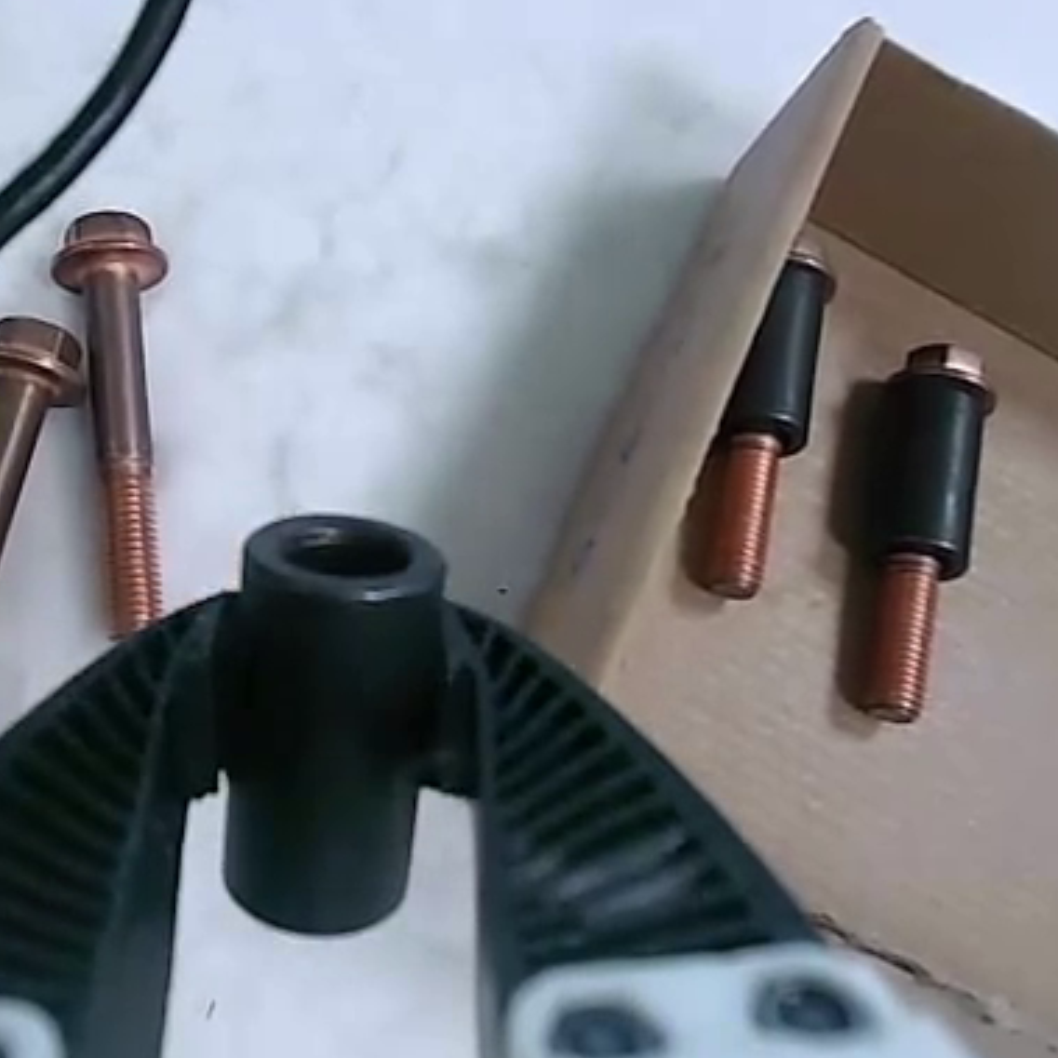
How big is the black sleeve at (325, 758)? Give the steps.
True span: about 4.2 cm
Opposite edges: (315, 934), (341, 516)
Apparent span = sqrt((341 - 315)^2 + (934 - 516)^2) = 419 px
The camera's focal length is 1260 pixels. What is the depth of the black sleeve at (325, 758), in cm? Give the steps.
Depth = focal length * true span / apparent span = 1260 * 4.2 / 419 = 12.6 cm
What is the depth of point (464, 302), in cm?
25.0
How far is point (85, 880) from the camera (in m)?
0.089
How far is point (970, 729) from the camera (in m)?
0.240
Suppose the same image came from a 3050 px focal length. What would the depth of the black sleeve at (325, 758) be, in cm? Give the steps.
Depth = focal length * true span / apparent span = 3050 * 4.2 / 419 = 30.6 cm
